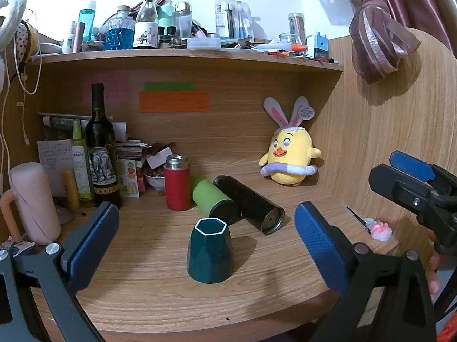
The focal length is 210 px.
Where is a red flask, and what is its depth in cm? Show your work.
Location: (177, 167)
Edges: (165, 183), (190, 181)
Apparent span = sqrt((190 - 165)^2 + (183 - 181)^2) = 25 px
Real span ≈ 5.7 cm
Depth = focal length * real span / apparent span = 210 * 5.7 / 25 = 47.9 cm
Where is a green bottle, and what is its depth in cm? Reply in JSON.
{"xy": [81, 167], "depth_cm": 42.9}
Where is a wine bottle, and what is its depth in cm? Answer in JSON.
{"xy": [99, 131], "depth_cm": 40.5}
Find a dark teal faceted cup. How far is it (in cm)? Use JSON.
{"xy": [210, 263], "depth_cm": 26.0}
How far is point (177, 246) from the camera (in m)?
0.354
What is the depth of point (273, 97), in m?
0.666
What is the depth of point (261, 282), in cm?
26.4
